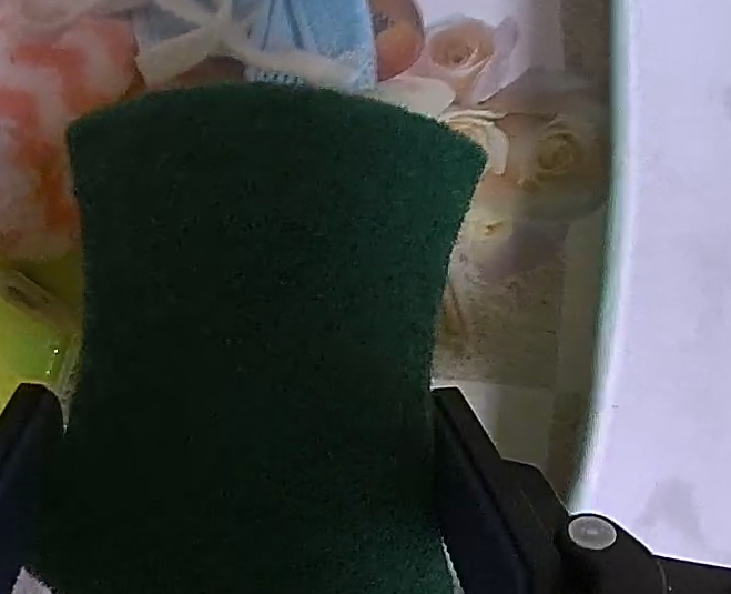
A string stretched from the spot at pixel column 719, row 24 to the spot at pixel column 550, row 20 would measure 5 cm.
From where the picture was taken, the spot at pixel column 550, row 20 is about 17 cm away.
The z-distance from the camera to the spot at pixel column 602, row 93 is 16 cm.
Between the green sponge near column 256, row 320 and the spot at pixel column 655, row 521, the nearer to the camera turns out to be the green sponge near column 256, row 320.
